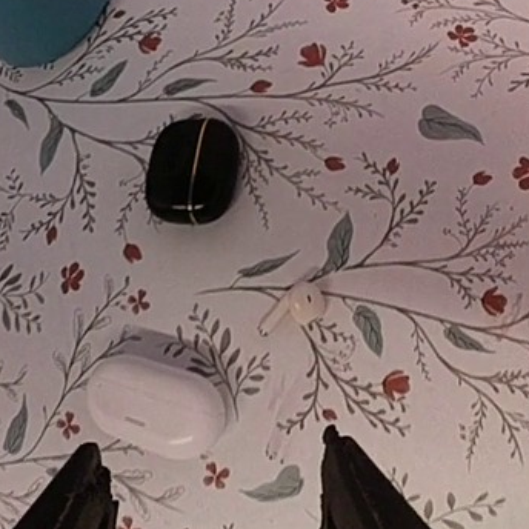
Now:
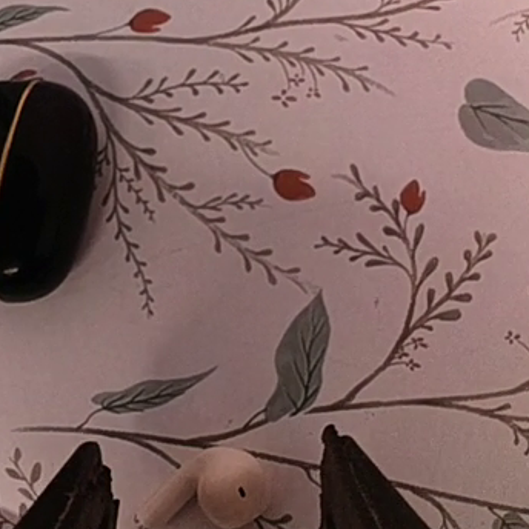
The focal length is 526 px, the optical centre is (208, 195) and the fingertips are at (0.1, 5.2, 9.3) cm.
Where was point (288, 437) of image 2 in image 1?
[333, 282]
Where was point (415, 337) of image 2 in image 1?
[395, 232]
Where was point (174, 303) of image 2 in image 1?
[278, 222]
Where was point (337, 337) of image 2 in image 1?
[356, 233]
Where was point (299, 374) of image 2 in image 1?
[338, 251]
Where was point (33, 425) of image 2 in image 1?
[205, 289]
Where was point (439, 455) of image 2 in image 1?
[410, 291]
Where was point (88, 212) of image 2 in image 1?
[236, 182]
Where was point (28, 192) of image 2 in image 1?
[208, 171]
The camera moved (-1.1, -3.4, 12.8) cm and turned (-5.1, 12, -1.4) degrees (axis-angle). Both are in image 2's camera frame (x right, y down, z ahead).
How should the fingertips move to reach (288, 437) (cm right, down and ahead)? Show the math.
In image 1: (333, 282)
Lens distortion: too large to triangulate
Estimated depth ≈ 10.4 cm
Right of the camera ≈ 1.7 cm
Down from the camera ≈ 5.2 cm
From the fingertips = (right, down, depth) - fingertips = (1.7, 5.2, 10.4) - (0.1, 5.2, 9.3) = (1.6, 0.0, 1.1) cm
Between the fingers? maybe
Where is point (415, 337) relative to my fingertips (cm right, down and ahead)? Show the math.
In image 1: (395, 232)
Lens distortion: noticeable, but triangulation still works here
With the camera's turn undone = (395, 232) rotated by (5.1, -12, 1.4) degrees = (277, 187)
Parallax in y = 187 - 337 = -150 px
Pixels from centre = 187 - 195 = -8 px
Depth = (focal length × move down - pixels from centre × move ahead) / parallax = (526 × (-3.4) - (-8) × 12.8) / (-150) = (-1788.4 - (-102.4)) / (-150) = -1686 / (-150) = 11.2 cm
Right of the camera ≈ 4.8 cm
Down from the camera ≈ 3.3 cm
From the fingertips = (right, down, depth) - fingertips = (4.8, 3.3, 11.2) - (0.1, 5.2, 9.3) = (4.7, -1.9, 1.9) cm
Between the fingers? no
